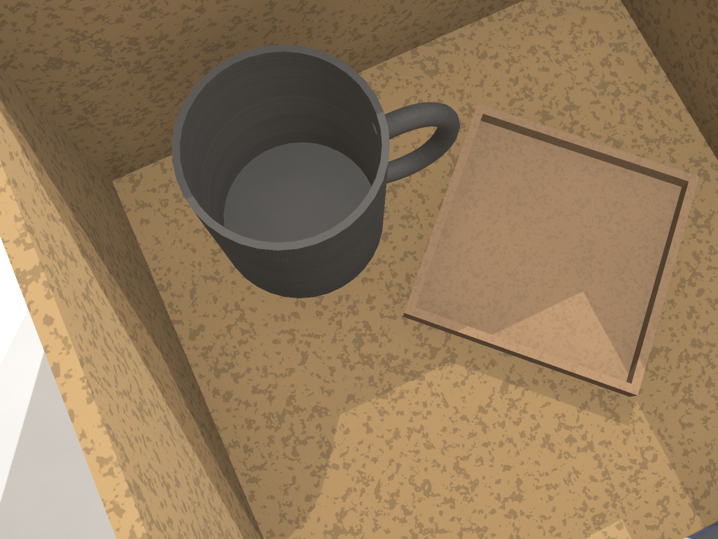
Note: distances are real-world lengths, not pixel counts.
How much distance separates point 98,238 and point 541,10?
0.861ft

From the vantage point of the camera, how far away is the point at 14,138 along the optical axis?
0.250 metres

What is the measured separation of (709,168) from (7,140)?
1.076ft

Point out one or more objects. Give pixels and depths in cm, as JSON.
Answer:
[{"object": "mug", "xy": [296, 165], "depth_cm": 39.5}]

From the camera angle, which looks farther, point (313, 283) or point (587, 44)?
point (587, 44)

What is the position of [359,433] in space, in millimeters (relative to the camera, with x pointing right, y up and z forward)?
(0, -78, 370)

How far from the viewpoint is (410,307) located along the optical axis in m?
0.371

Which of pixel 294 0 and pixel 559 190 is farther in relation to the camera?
pixel 559 190

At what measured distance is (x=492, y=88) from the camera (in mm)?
408

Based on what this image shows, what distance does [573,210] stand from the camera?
1.280 feet

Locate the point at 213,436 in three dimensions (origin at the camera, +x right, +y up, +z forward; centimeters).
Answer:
(-6.6, -7.6, 35.3)

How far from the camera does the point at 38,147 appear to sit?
0.276m

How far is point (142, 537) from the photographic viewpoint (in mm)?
202

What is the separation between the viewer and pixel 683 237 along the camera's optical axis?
0.390 metres

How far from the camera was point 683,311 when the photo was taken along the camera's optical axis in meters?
0.382

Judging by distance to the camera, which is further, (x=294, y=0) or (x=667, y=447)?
(x=667, y=447)

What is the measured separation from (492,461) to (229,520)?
0.129m

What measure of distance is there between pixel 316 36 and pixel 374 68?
0.202 feet
